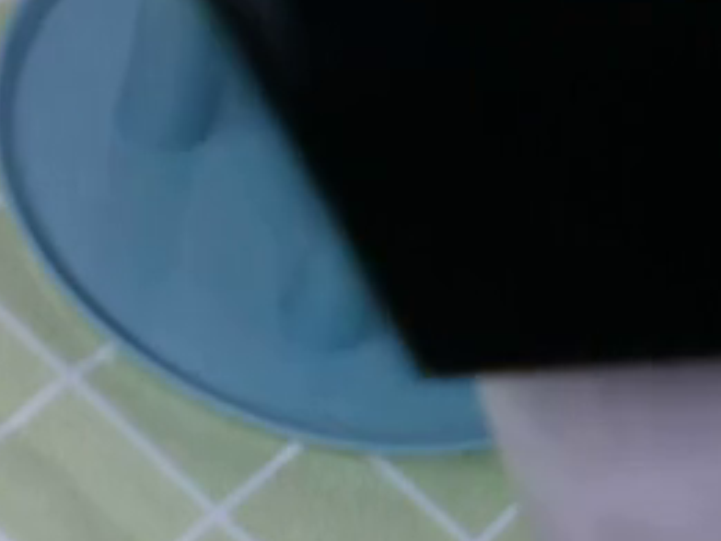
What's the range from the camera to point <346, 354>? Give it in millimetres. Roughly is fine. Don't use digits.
Four hundred forty-five millimetres.
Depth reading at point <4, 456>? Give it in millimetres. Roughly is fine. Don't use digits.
Four hundred eight millimetres.
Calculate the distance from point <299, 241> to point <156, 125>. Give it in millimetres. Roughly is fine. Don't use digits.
Fifty millimetres.
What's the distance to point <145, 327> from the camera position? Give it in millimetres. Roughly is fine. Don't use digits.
Four hundred thirty-six millimetres.
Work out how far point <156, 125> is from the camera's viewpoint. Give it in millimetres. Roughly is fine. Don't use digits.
Four hundred sixty-three millimetres.
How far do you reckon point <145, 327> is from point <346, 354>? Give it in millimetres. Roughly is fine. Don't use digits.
Fifty-four millimetres.
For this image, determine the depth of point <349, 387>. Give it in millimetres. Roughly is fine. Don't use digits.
Four hundred thirty-nine millimetres.
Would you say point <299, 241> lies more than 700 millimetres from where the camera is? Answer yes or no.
No.
